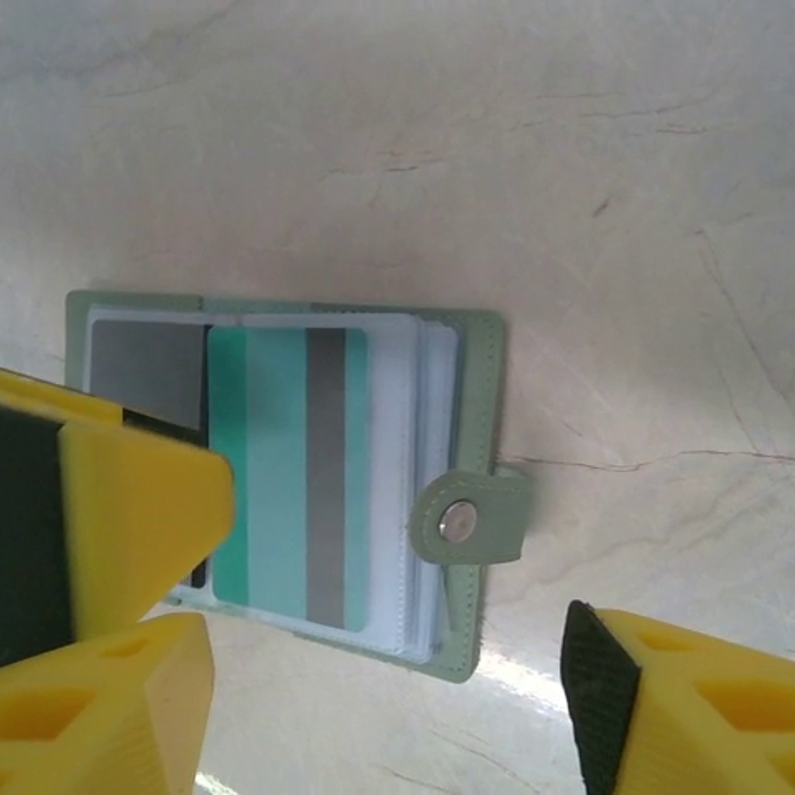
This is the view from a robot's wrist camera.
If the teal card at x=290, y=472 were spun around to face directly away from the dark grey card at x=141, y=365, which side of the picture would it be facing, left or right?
right
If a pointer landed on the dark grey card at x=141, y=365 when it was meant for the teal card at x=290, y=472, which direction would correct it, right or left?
right
